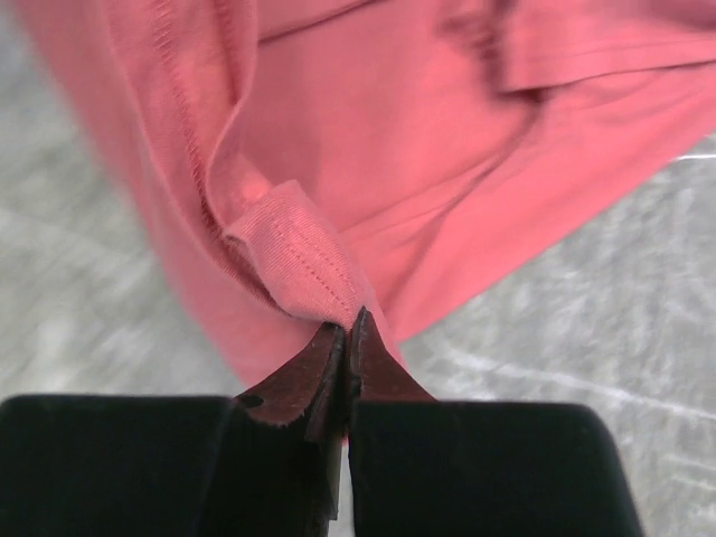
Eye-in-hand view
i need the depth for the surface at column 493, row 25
245 millimetres
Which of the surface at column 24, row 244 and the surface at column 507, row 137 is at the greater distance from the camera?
The surface at column 507, row 137
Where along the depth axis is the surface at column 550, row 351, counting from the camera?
312 millimetres
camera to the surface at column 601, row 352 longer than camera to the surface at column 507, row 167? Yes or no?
Yes
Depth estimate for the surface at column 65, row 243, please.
216 millimetres
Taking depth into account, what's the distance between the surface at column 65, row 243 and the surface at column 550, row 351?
305 millimetres
